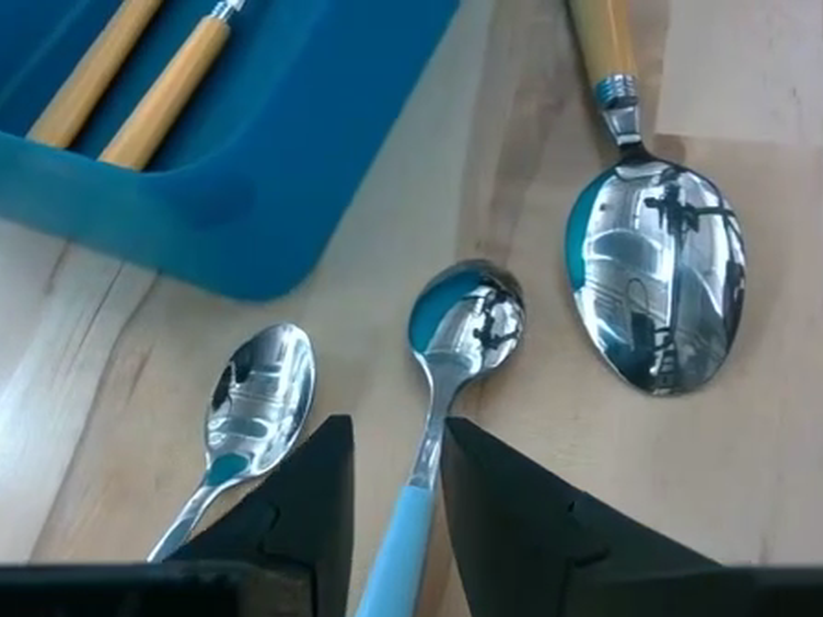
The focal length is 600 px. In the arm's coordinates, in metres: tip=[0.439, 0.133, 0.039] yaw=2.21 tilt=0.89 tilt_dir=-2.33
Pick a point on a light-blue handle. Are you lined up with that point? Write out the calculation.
Light-blue handle: pixel (391, 579)
Spot straight below the gripper: (419, 494)
Gap right in the picture ≈ -0.008 m
Gap up in the picture ≈ -0.019 m
Picture right, in the arm's axes = (cos(yaw), sin(yaw)) = (cos(2.21), sin(2.21)) = (-0.597, 0.803)
Picture up, in the arm's axes = (-sin(yaw), cos(yaw)) = (-0.803, -0.597)
Move = gap right · picture right + gap up · picture up = -0.008 · (-0.597, 0.803) + (-0.019) · (-0.803, -0.597) = (0.020, 0.005) m
New position = tip + move = (0.439, 0.133) + (0.020, 0.005) = (0.459, 0.138) m
Length of the move = √(0.020² + 0.005²) = 0.021 m
Lined up (within 0.02 m)? 0.021 ≥ 0.02, so no
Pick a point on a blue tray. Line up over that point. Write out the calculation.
Blue tray: pixel (212, 205)
Spot straight below the gripper: (419, 494)
Gap right in the picture ≈ -0.037 m
Gap up in the picture ≈ 0.050 m
Picture right, in the arm's axes = (cos(yaw), sin(yaw)) = (cos(2.21), sin(2.21)) = (-0.597, 0.803)
Picture up, in the arm's axes = (-sin(yaw), cos(yaw)) = (-0.803, -0.597)
Move = gap right · picture right + gap up · picture up = -0.037 · (-0.597, 0.803) + 0.050 · (-0.803, -0.597) = (-0.018, -0.060) m
New position = tip + move = (0.439, 0.133) + (-0.018, -0.060) = (0.421, 0.073) m
Length of the move = √((-0.018)² + (-0.060)²) = 0.063 m
Lined up already (within 0.02 m)? 0.063 ≥ 0.02, so no
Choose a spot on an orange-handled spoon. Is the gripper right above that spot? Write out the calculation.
Orange-handled spoon: pixel (652, 277)
Spot straight below the gripper: (419, 494)
Gap right in the picture ≈ 0.063 m
Gap up in the picture ≈ 0.051 m
Picture right, in the arm's axes = (cos(yaw), sin(yaw)) = (cos(2.21), sin(2.21)) = (-0.597, 0.803)
Picture up, in the arm's axes = (-sin(yaw), cos(yaw)) = (-0.803, -0.597)
Move = gap right · picture right + gap up · picture up = 0.063 · (-0.597, 0.803) + 0.051 · (-0.803, -0.597) = (-0.079, 0.020) m
New position = tip + move = (0.439, 0.133) + (-0.079, 0.020) = (0.360, 0.153) m
Length of the move = √((-0.079)² + 0.020²) = 0.081 m
Lined up (within 0.02 m)? 0.081 ≥ 0.02, so no
